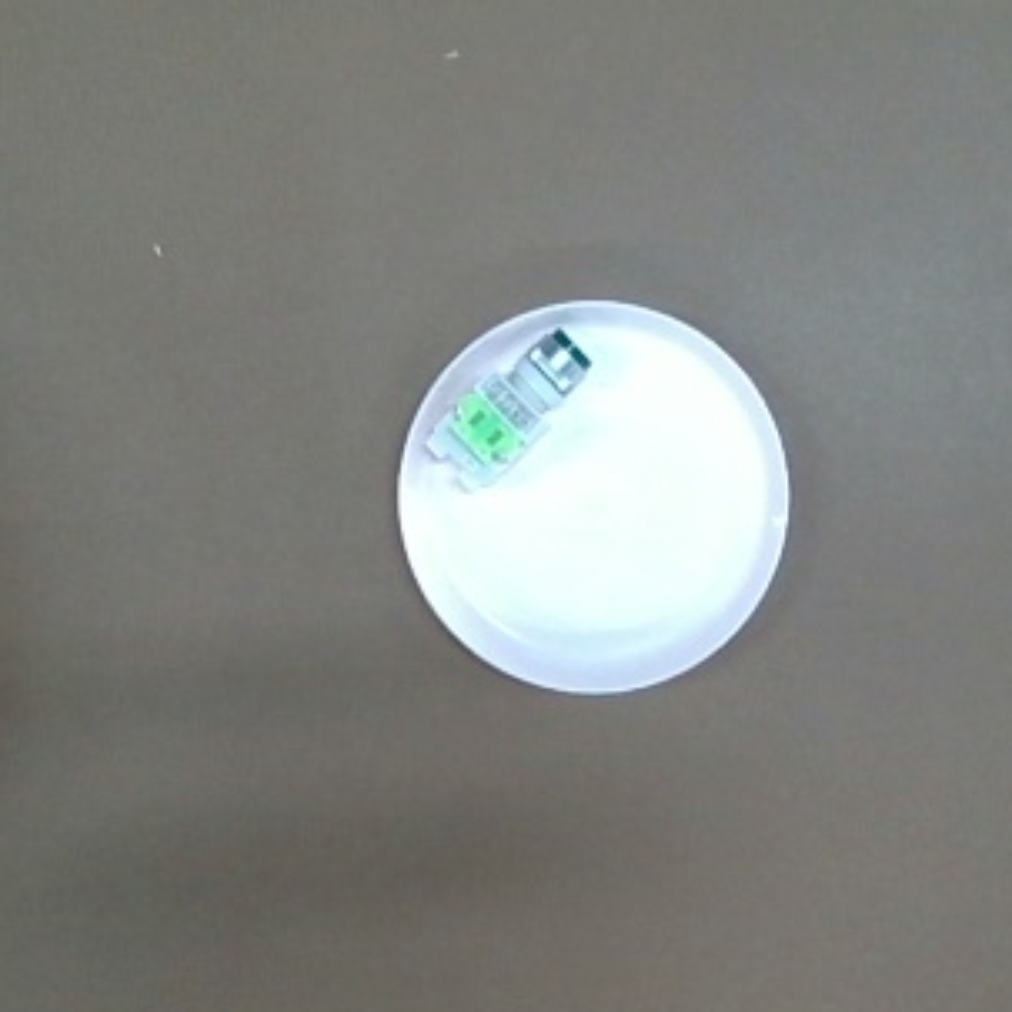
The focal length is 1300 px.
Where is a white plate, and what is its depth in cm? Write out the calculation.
Position in the image: (626, 542)
Edge pixels: (592, 302), (592, 693)
Apparent span = 693 - 302 = 391 px
Actual span: about 18.5 cm
Distance from the camera = focal length * actual span / apparent span = 1300 * 18.5 / 391 = 61.5 cm
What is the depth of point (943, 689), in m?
0.636
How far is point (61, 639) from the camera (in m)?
0.638
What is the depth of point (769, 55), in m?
0.597
